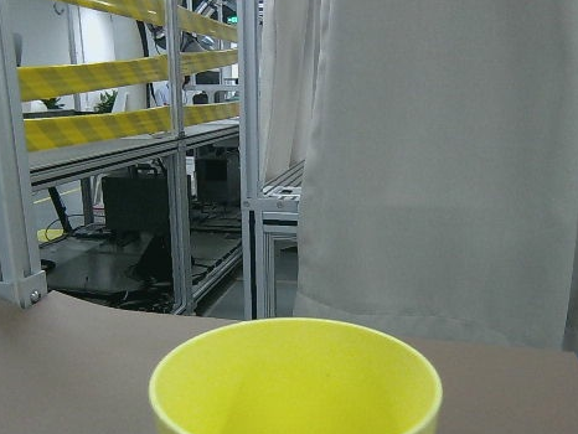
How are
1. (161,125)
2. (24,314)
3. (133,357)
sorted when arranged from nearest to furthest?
(133,357), (24,314), (161,125)

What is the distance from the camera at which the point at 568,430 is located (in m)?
0.287

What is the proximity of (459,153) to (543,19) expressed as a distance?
217 millimetres

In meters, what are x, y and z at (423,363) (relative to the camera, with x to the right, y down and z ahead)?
(0.037, 0.041, 0.159)

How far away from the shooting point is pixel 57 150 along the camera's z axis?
61.85 inches

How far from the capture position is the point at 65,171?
1505mm

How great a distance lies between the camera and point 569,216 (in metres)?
0.831

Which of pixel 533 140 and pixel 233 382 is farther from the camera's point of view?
pixel 533 140

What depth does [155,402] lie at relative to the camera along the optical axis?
0.142 meters

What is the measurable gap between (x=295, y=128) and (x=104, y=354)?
3.346 feet

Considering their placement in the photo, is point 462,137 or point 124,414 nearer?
point 124,414

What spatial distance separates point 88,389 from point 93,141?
1482mm

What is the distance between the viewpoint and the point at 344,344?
18.6cm

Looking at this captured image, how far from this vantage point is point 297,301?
1.015 meters

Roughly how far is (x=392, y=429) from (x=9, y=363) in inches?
11.24

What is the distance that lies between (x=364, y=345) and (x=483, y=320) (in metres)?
0.816

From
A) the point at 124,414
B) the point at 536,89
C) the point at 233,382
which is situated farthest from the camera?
the point at 536,89

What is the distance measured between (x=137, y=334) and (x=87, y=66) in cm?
142.5

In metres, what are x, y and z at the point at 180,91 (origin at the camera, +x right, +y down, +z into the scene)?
(-0.420, -0.487, 2.250)

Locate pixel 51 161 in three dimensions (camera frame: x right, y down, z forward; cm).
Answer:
(-60.1, -13.9, 146.0)

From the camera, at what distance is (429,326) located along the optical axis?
0.963 m

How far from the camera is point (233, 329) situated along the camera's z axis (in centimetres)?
18.5

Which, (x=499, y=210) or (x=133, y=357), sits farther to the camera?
(x=499, y=210)
